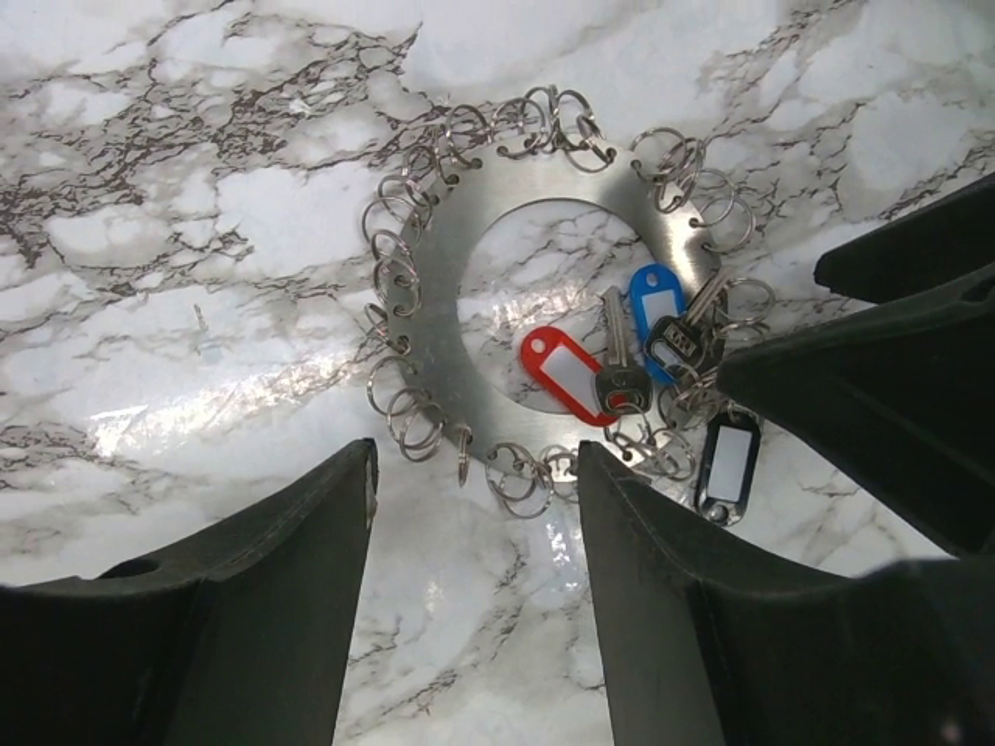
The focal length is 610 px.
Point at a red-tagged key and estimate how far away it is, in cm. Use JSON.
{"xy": [554, 358], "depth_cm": 24.3}
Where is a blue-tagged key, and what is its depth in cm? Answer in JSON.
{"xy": [655, 291], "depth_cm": 24.8}
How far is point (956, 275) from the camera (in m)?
0.194
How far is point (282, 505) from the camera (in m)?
0.102
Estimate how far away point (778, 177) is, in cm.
26.2
